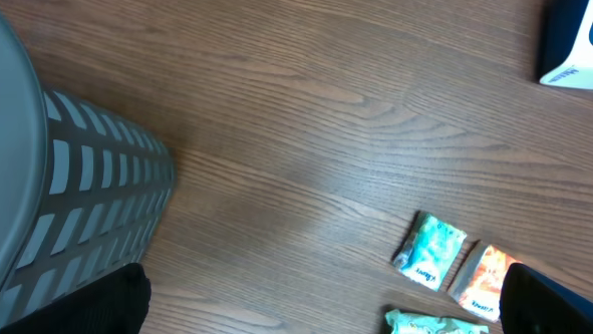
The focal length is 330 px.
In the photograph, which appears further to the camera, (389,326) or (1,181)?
(389,326)

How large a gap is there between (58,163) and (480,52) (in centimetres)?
42.9

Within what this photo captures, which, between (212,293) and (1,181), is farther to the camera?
(212,293)

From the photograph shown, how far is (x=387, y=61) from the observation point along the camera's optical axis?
1.272 feet

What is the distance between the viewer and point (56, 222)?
0.546 ft

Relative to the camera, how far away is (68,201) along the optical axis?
17.1cm

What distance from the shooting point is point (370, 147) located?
38.5 cm

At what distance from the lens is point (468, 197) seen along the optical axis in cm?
38.1

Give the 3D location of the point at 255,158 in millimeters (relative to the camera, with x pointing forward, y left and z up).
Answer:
(388, 48, 9)

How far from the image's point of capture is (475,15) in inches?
15.22

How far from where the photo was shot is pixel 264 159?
0.39 metres

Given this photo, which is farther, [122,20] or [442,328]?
[122,20]

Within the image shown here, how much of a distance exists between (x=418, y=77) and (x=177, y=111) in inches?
11.49

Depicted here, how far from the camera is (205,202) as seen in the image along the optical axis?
38.8cm

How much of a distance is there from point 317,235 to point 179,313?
18.8 cm

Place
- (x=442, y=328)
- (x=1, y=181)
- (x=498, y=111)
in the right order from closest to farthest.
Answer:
(x=1, y=181), (x=442, y=328), (x=498, y=111)

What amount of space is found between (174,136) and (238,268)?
6.81 inches

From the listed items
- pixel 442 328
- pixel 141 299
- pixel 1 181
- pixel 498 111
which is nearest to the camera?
pixel 141 299

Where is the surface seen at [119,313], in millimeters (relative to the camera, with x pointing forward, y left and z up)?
(82, 44, -36)

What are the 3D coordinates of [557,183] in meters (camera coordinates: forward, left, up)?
(0.379, -0.316, -0.019)

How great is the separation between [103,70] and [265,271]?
1.006 feet

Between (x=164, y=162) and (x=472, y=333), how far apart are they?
1.242ft

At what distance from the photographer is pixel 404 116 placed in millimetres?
386
